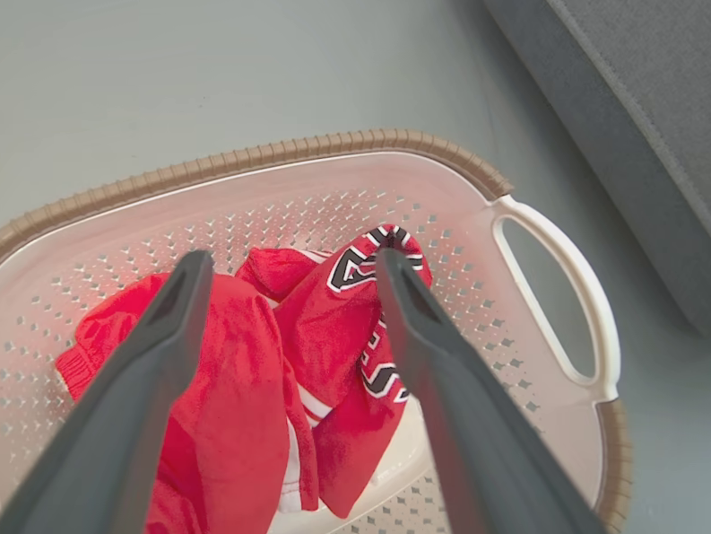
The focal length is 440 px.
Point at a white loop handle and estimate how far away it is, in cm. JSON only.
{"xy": [512, 211], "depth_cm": 23.4}
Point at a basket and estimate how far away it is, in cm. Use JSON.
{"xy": [297, 193], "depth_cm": 26.5}
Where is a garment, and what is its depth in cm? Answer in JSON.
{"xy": [285, 415], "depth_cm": 22.0}
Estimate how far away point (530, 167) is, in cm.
46.0
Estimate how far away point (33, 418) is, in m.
0.230
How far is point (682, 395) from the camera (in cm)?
39.4
